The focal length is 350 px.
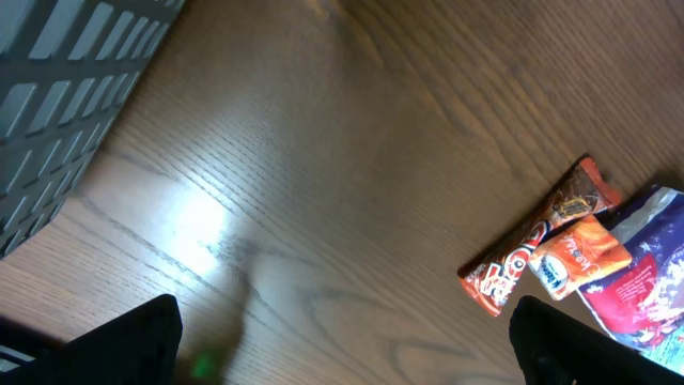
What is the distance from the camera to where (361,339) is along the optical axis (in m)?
0.37

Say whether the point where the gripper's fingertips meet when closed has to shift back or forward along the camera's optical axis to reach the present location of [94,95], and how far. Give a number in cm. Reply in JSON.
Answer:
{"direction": "forward", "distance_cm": 8.3}

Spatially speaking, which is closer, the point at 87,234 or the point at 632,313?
the point at 87,234

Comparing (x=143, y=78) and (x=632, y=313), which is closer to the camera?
(x=143, y=78)

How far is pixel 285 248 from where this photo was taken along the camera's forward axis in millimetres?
332

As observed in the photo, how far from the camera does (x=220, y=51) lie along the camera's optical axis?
0.902 ft

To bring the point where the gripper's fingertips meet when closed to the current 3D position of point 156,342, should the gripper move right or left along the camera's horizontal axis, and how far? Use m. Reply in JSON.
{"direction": "left", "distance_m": 0.045}

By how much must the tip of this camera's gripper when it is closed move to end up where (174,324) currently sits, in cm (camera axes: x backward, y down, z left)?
(0.0, 0.3, 4.6)

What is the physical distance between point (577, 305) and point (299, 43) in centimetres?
41.3

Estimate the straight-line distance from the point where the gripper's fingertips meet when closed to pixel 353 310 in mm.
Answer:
281

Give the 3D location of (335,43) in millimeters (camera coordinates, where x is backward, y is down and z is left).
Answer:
(-283, -123, 8)

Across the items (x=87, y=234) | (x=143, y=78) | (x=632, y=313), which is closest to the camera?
(x=143, y=78)

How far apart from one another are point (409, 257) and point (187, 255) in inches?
8.44

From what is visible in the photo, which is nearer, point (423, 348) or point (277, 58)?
point (277, 58)

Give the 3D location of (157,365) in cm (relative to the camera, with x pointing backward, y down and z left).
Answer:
(-8.6, 4.3, 4.7)

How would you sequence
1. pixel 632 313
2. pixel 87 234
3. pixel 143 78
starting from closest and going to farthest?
pixel 143 78
pixel 87 234
pixel 632 313

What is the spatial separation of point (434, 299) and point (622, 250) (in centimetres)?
17.6

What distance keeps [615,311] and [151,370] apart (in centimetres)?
40.5

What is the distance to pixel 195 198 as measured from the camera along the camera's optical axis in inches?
12.10

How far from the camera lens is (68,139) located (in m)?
0.18

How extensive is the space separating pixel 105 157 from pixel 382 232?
0.25m

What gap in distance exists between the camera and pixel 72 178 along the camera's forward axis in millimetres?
229

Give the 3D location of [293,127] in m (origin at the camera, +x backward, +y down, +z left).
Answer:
(-0.300, -0.056, 0.044)

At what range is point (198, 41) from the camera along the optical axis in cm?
27.1

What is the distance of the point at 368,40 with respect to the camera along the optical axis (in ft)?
0.94

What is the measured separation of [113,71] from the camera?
7.18 inches

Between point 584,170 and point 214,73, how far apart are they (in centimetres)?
35.1
